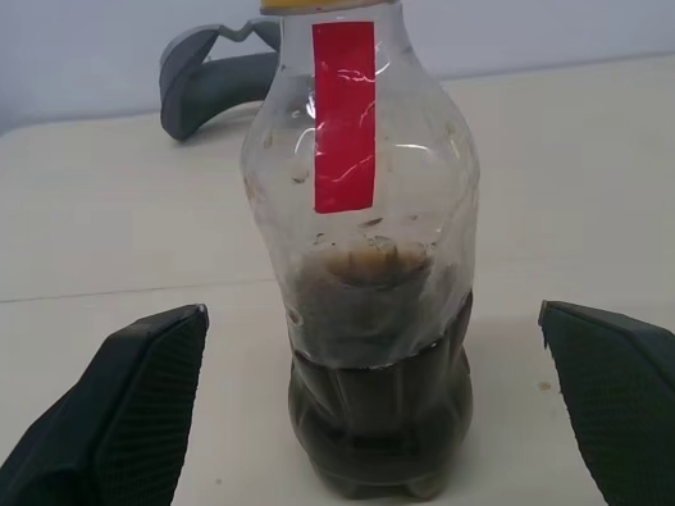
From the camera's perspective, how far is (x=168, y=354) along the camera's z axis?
0.260 ft

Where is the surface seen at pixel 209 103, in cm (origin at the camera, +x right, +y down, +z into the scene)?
(-12.7, -14.9, 51.1)

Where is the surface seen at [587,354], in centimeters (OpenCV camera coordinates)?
(4.2, 1.7, 8.5)

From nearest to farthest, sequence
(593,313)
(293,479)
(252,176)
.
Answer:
(593,313)
(252,176)
(293,479)

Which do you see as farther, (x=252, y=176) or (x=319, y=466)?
(x=319, y=466)

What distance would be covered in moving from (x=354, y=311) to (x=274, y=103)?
2.12 inches

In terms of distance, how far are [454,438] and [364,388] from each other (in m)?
0.040

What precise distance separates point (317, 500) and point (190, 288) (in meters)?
0.159

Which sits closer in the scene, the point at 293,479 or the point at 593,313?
the point at 593,313

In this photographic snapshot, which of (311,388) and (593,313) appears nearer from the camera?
(593,313)

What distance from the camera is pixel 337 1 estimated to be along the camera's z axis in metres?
0.097

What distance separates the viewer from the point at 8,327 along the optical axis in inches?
11.19

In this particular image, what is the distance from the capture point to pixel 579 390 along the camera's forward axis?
0.088 meters

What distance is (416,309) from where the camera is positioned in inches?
5.12

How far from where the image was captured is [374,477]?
155 millimetres

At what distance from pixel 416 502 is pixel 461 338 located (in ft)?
0.189

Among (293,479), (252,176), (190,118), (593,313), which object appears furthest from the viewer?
(190,118)

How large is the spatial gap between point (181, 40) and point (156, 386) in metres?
0.467

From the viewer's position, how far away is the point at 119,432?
0.062 meters

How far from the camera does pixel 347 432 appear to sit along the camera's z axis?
15.1cm

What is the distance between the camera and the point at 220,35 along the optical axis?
0.478 m

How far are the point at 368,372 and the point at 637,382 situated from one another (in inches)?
2.97

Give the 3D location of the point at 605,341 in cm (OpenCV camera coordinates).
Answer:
(4.2, 1.4, 7.9)
